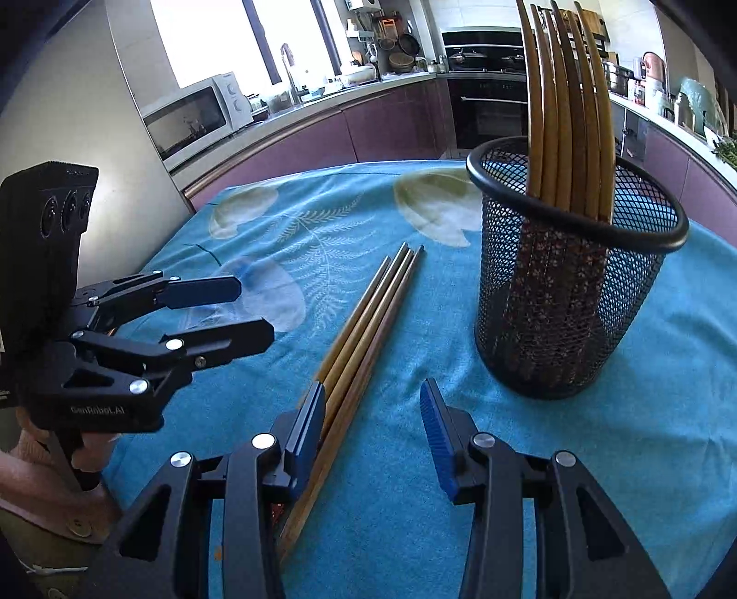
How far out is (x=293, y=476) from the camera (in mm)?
66

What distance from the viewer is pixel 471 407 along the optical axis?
124 millimetres

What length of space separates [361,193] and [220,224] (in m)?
0.221

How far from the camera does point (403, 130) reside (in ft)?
4.418

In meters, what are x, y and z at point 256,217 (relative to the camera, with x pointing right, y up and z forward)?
(-0.145, 0.129, 0.324)

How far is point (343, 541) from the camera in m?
0.095

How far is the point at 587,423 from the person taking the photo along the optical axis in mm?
99

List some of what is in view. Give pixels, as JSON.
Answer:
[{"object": "black mesh holder", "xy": [571, 295]}]

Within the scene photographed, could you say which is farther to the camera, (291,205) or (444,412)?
(291,205)

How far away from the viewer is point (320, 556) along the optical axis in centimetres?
9.1

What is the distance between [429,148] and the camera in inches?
68.13

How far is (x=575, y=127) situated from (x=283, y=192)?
340 millimetres

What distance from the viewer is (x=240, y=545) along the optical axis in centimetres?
4.0

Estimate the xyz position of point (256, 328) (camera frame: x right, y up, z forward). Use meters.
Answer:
(-0.052, -0.004, 0.122)

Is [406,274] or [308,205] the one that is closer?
[406,274]

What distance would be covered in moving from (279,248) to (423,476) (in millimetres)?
230

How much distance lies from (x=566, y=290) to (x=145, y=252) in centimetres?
58.5
